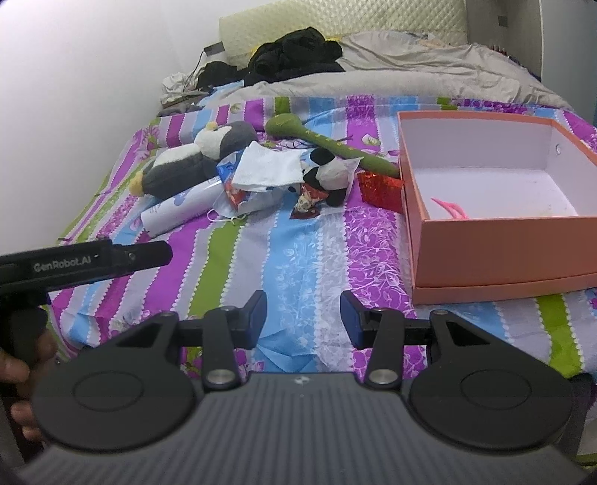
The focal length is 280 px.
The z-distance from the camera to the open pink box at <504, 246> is 21cm.
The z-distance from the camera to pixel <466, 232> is 22cm.
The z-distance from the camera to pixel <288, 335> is 29cm.
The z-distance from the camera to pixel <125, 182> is 79cm.
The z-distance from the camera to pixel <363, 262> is 35cm.
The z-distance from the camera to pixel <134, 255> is 15cm.
